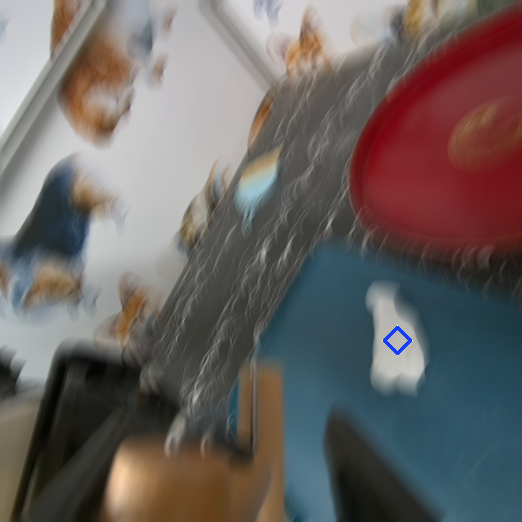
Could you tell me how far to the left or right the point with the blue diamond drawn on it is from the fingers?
Right: 16.5 cm.

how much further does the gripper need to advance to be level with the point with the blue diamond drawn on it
~17.6 cm.

